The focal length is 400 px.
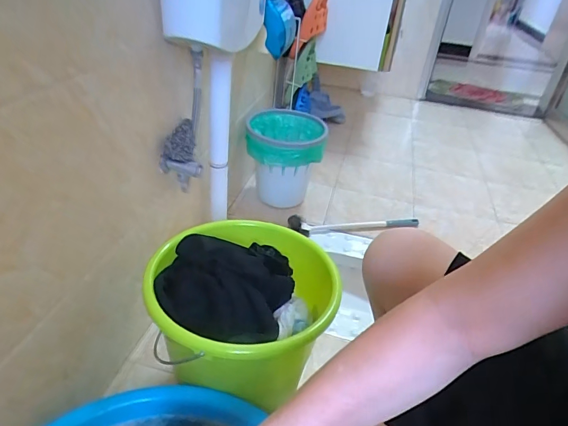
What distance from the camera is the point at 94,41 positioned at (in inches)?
22.08

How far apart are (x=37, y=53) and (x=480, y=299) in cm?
53.3

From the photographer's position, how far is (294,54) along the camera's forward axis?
1.55 meters

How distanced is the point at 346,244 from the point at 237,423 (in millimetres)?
735

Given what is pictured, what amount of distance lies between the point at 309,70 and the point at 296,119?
13.48 inches

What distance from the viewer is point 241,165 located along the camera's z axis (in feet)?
4.49

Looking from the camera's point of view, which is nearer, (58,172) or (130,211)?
(58,172)

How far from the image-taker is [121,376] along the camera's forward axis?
0.84m

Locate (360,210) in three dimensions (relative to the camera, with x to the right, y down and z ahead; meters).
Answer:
(0.272, -0.009, 1.436)

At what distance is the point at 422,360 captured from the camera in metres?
0.33

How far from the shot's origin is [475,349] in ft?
1.08

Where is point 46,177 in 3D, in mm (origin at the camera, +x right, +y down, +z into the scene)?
(-312, -46, 528)

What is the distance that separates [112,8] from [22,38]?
6.82 inches

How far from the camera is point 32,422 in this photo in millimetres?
592

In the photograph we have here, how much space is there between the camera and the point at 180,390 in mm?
631

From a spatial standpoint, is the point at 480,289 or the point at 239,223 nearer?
the point at 480,289

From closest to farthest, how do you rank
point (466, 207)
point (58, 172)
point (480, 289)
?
point (480, 289) → point (58, 172) → point (466, 207)

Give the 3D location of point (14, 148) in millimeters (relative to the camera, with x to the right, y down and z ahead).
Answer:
(-315, -76, 467)

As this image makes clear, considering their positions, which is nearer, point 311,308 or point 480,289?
point 480,289

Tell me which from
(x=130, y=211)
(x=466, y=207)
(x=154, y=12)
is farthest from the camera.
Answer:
(x=466, y=207)

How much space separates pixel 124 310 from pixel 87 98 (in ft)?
1.37

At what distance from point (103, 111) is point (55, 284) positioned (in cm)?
27.0

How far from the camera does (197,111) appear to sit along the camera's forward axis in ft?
2.80
